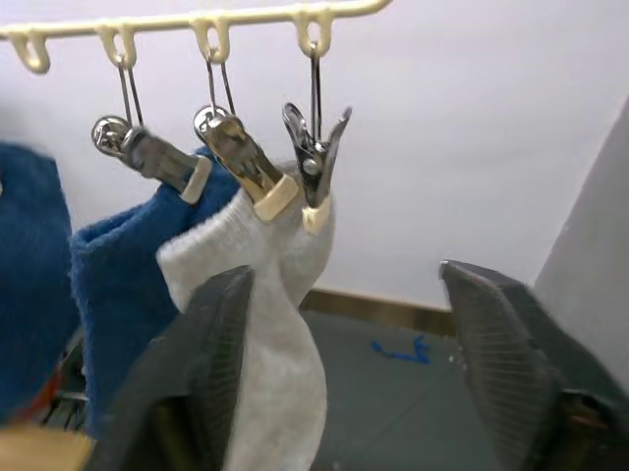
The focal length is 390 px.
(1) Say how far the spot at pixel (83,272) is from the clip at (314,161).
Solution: 10.9cm
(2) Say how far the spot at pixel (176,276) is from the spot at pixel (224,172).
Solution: 5.7cm
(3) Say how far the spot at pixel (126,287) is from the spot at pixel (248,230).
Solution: 6.2cm
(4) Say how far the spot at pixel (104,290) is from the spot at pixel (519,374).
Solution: 16.3cm
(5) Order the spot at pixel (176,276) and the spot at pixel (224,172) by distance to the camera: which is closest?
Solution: the spot at pixel (176,276)
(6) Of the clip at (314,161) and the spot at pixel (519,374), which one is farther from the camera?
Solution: the clip at (314,161)
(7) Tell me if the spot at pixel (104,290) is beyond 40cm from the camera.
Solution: no
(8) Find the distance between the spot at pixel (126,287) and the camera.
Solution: 17.7cm
